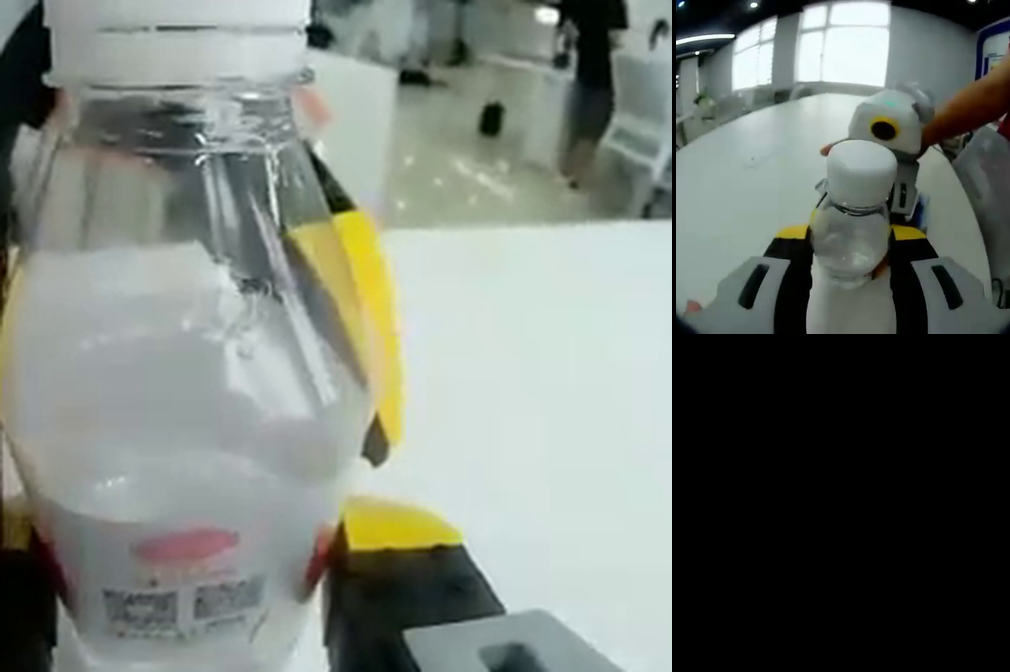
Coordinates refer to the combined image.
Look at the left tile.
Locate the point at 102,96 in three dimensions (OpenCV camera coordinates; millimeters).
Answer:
(-25, -27, 53)

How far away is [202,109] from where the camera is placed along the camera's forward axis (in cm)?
5.6

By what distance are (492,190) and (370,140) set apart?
174.9 cm

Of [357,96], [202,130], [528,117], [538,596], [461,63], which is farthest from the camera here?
[461,63]

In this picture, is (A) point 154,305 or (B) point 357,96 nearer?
(A) point 154,305

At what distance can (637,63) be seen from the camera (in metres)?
2.080

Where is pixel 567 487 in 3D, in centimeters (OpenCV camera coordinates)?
(10.7, 6.9, 22.7)

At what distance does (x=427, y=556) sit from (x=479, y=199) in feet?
10.719

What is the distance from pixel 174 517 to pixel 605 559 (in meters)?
0.198

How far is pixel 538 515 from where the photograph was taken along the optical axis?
0.212m

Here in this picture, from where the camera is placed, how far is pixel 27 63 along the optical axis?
105 millimetres

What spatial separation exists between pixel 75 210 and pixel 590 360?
0.323m

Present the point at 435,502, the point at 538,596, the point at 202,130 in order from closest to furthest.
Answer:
the point at 202,130 < the point at 538,596 < the point at 435,502

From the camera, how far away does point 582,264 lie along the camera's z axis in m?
0.444

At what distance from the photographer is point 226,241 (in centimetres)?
6.3

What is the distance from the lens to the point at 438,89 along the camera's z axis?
4.656 meters

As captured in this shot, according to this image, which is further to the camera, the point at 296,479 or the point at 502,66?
the point at 502,66

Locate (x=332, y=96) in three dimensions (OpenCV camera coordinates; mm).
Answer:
(15, -804, 1751)

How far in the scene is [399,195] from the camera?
3.060 m

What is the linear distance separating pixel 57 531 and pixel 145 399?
2.8 cm

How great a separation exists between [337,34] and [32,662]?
5.187m

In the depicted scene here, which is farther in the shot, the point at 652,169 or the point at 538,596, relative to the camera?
the point at 652,169

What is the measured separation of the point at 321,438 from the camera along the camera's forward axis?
7.3cm
